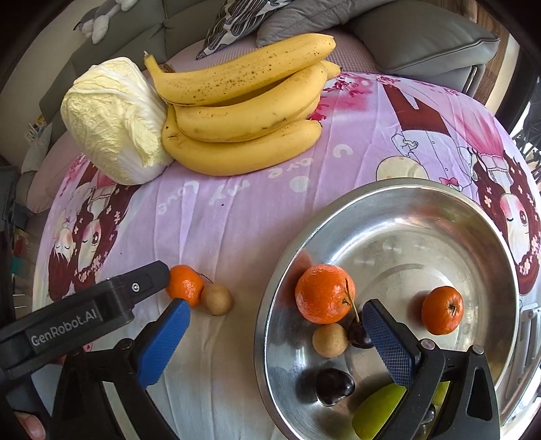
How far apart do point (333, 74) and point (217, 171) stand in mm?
180

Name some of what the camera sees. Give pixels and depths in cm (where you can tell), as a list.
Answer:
- steel bowl (490,229)
- green fruit (377,411)
- tan longan (216,299): 14.8 cm
- napa cabbage (111,119)

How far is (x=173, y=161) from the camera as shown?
0.232m

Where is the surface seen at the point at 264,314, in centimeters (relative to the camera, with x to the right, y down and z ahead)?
(-0.6, 4.8, 12.6)

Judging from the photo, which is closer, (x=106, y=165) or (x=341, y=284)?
(x=341, y=284)

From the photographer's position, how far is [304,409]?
11.5cm

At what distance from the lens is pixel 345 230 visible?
148 mm

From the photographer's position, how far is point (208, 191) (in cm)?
20.5

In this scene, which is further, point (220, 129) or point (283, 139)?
point (283, 139)

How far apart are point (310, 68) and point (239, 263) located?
19.9 cm

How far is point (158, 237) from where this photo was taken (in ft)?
0.645

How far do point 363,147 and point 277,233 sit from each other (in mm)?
128

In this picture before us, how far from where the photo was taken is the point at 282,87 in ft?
0.507

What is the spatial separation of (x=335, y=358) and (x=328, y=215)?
0.352ft

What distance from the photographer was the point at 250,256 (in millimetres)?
172

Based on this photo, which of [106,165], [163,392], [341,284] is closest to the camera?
[341,284]

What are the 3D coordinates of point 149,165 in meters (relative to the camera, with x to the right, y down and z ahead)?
(-0.121, -0.071, 0.165)

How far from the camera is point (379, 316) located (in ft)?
0.279
